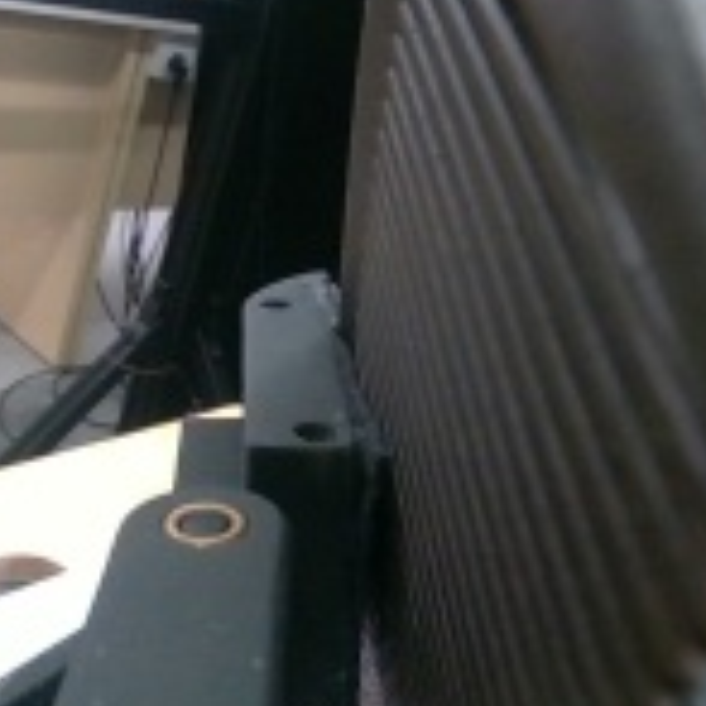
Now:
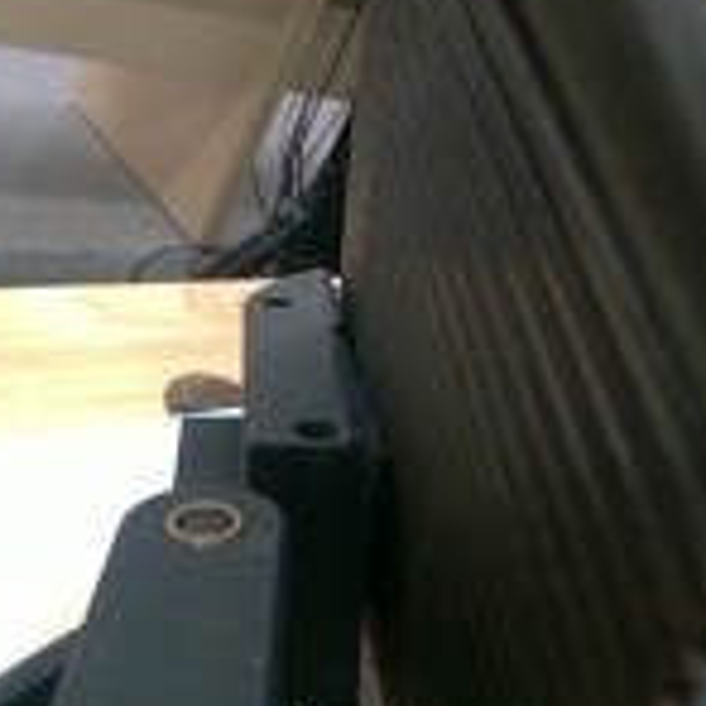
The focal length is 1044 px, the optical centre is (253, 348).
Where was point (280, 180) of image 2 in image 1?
[124, 290]
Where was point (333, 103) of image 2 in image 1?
[160, 213]
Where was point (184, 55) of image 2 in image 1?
[10, 194]
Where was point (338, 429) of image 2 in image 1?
on the gripper
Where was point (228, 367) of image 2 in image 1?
[28, 541]
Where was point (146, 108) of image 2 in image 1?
out of view
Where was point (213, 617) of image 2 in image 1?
on the gripper
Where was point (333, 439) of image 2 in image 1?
on the gripper
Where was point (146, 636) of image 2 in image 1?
on the gripper
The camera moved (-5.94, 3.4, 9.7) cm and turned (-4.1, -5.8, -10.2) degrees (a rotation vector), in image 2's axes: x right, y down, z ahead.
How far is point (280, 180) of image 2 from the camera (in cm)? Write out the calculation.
Same point in image 1: (124, 290)
Lens distortion: small
Corrected for the turn = (124, 290) rotated by (4.1, 5.8, 10.2) degrees = (248, 203)
Parallax in x = 248 - 280 = -32 px
Pixels from centre = 248 - 253 = -5 px
Depth = (focal length * move right - pixels from centre * move ahead) / parallax = (1044 * (-5.94) - (-5) * 9.7) / (-32) = (-6201.36 - (-48.5)) / (-32) = -6152.86 / (-32) = 192.3 cm
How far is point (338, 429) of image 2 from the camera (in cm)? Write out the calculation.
Same point in image 1: it moves with the camera, so can't triangulate
Depth by eye ≈ 9.6 cm
